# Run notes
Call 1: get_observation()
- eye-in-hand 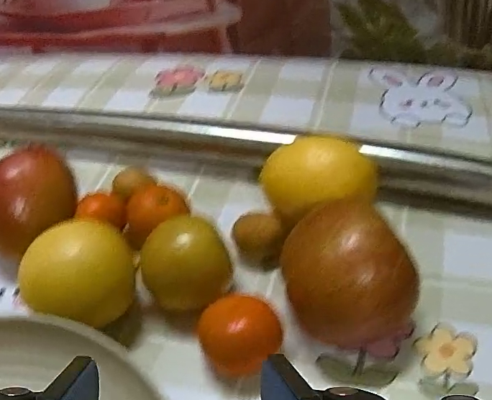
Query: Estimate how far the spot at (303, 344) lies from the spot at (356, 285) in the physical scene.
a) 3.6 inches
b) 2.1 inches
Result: b
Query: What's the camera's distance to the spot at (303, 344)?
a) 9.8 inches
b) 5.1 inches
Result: a
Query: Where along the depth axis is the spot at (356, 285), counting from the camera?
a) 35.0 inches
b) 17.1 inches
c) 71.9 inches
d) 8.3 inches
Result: d
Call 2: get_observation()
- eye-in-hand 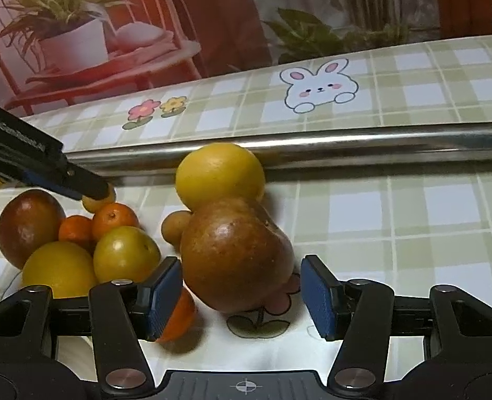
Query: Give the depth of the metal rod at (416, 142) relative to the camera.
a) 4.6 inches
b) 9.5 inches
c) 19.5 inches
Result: b
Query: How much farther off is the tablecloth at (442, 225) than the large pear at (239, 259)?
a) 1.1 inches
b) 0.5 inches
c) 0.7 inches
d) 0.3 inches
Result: a
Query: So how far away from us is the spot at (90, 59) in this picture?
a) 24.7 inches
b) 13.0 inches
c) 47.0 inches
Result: a
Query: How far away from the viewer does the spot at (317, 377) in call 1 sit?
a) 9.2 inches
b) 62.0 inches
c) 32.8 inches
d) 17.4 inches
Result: a
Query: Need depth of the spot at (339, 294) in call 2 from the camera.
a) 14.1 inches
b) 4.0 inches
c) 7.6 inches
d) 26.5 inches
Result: b
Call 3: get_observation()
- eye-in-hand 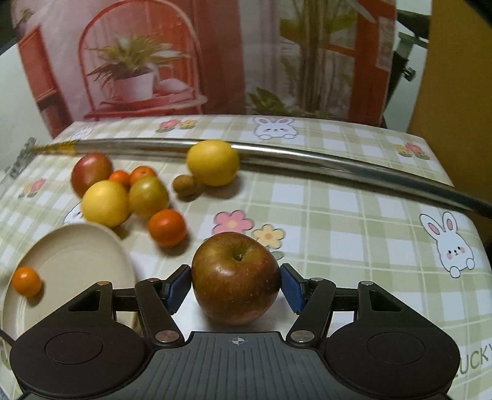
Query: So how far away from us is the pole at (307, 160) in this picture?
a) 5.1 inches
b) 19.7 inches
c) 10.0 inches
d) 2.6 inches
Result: c
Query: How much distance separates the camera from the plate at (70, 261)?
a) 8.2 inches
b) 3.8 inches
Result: a
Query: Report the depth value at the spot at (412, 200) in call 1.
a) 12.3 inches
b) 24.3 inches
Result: a
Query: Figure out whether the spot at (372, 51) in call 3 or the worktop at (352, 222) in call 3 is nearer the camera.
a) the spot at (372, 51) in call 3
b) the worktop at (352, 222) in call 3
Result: b
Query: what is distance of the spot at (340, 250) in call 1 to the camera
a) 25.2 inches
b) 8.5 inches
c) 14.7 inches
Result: b
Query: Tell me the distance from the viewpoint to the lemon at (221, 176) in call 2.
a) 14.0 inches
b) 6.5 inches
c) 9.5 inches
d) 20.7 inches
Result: c
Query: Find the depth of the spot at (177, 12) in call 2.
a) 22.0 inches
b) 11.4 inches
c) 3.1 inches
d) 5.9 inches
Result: a
